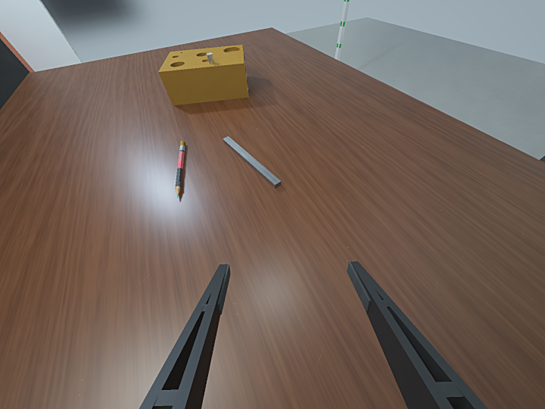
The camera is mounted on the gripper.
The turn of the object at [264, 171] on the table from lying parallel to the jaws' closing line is 53°.
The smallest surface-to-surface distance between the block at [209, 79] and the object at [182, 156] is 6.8 inches.
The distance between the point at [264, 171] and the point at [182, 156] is 6.3 inches.
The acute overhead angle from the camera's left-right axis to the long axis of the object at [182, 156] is 78°.
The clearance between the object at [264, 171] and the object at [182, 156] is 2.9 inches.
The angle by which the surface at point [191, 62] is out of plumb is 90°.
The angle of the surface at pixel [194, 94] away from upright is 0°.
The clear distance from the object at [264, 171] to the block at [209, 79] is 7.0 inches.
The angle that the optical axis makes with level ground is 52°.
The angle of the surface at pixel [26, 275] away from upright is 90°.
